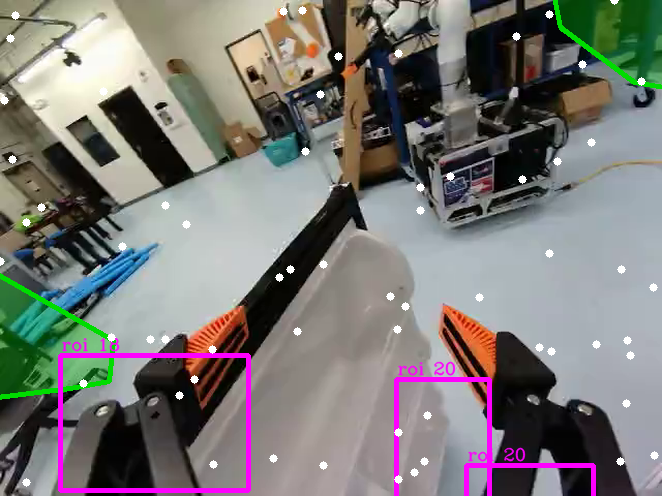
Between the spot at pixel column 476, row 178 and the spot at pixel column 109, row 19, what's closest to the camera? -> the spot at pixel column 476, row 178
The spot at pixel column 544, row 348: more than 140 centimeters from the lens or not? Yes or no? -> no
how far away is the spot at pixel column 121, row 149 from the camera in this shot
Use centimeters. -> ~531 centimeters
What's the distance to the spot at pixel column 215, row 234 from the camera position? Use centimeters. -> ~265 centimeters
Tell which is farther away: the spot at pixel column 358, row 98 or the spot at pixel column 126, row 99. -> the spot at pixel column 126, row 99
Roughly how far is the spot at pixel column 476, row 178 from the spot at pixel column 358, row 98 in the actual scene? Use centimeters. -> ~107 centimeters
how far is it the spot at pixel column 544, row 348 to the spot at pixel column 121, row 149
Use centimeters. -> ~760 centimeters
